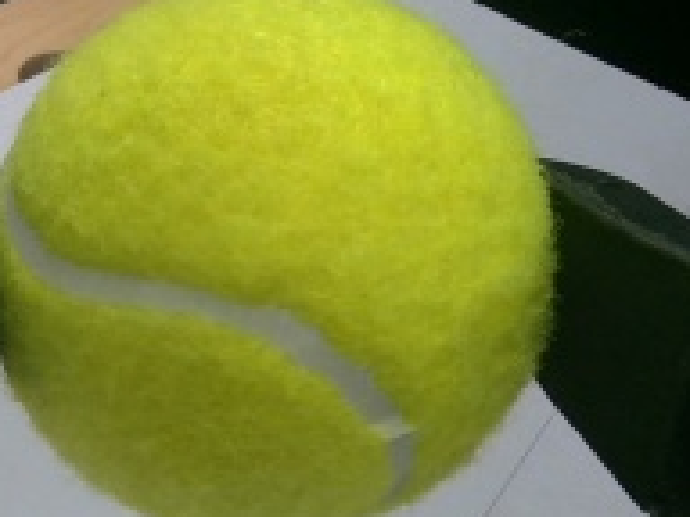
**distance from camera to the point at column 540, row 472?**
approx. 299 mm

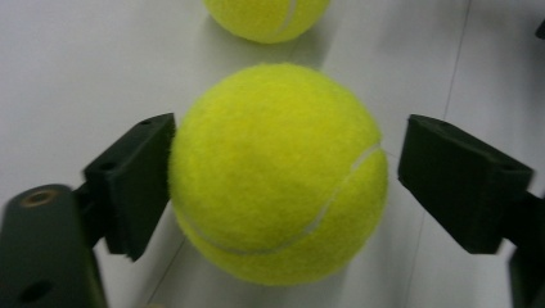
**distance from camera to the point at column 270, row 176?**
approx. 60 mm

